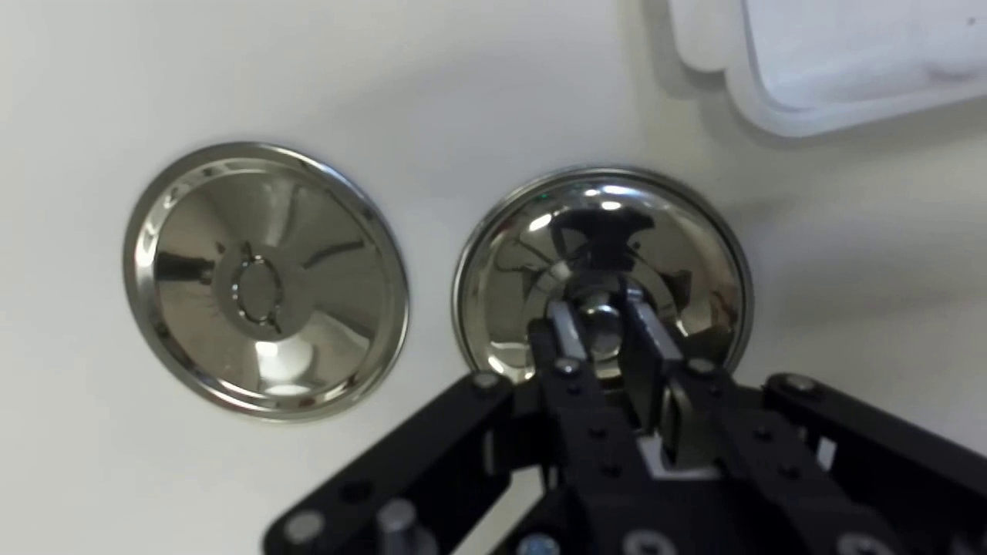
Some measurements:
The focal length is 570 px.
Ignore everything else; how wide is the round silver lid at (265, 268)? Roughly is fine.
10cm
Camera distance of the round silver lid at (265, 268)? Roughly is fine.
20cm
